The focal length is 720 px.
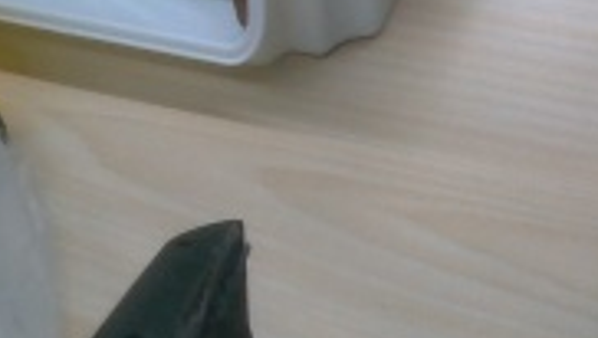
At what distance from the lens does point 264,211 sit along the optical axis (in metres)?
0.23

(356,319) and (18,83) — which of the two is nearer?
(356,319)

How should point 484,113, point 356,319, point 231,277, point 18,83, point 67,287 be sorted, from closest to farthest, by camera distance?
point 231,277 → point 356,319 → point 67,287 → point 484,113 → point 18,83

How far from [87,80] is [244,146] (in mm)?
72

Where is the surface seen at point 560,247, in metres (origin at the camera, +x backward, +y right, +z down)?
(-0.205, 0.078, 0.023)

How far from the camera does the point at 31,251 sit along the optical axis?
21.7cm

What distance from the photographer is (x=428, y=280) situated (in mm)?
204

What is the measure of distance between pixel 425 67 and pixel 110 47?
122 mm

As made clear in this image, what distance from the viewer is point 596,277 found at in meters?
0.20

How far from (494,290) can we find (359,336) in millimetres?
41

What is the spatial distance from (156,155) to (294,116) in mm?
49

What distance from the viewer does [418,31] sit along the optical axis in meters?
0.27

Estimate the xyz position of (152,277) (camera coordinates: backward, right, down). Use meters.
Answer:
(-0.084, -0.017, 0.013)

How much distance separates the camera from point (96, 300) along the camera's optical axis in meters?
0.22

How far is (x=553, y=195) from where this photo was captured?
0.22m

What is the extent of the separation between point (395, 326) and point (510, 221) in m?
0.05

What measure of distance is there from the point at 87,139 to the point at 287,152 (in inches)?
2.83

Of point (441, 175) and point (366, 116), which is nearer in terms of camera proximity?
point (441, 175)

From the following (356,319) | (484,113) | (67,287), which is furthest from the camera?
(484,113)

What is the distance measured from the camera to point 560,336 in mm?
188

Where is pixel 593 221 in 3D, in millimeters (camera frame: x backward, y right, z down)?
(-209, 90, 16)

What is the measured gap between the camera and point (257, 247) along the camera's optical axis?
0.22 meters

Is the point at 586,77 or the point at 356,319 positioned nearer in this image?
the point at 356,319
